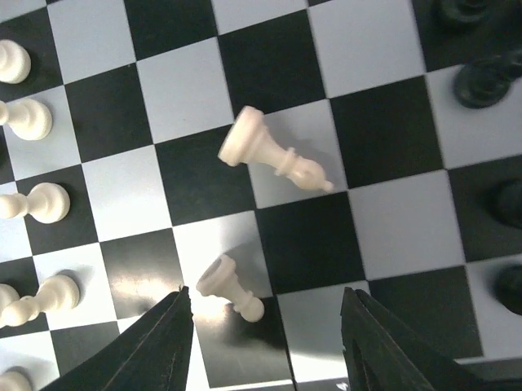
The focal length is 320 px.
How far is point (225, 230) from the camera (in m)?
0.115
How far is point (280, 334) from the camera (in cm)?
11.4
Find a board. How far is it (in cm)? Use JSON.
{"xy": [391, 221], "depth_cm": 10.5}
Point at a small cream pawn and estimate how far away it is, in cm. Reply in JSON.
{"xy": [230, 297], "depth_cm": 10.7}
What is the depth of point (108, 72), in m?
0.119
